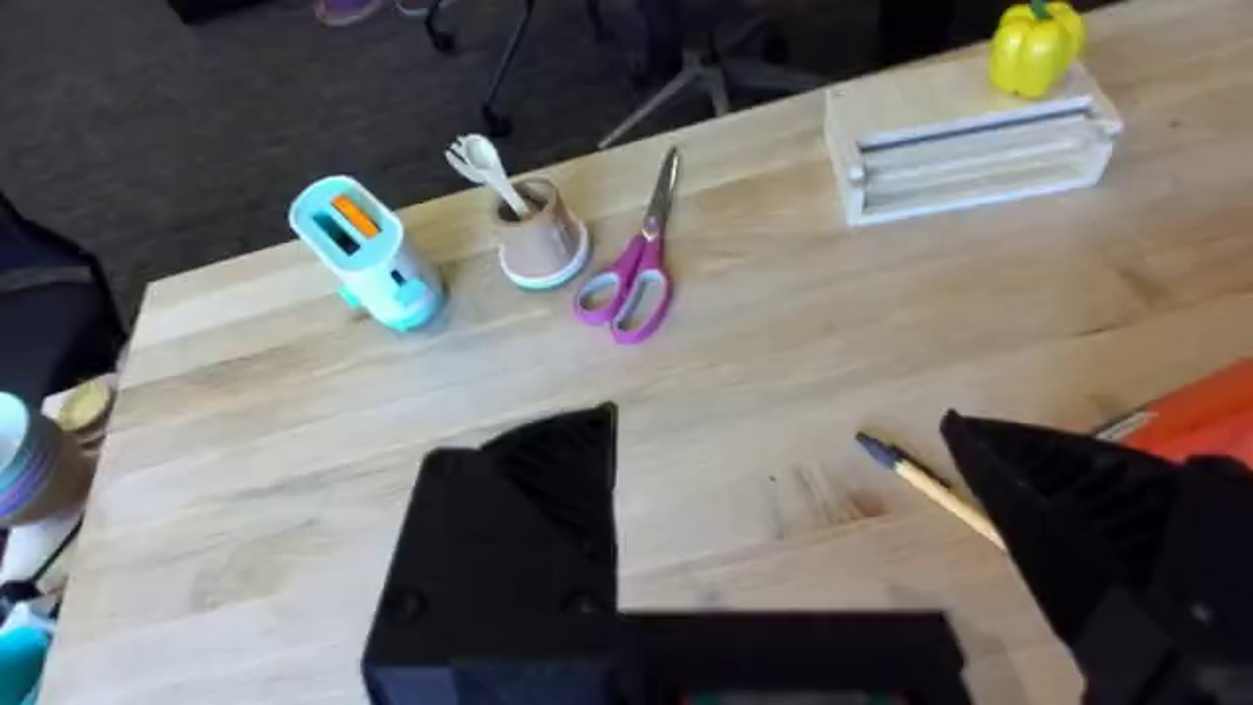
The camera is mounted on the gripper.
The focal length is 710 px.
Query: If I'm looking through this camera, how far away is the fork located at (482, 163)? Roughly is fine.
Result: About 22 inches.
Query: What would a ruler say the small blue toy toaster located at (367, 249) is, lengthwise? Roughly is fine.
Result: About 6 inches.
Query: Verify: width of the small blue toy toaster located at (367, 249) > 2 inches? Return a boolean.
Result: True
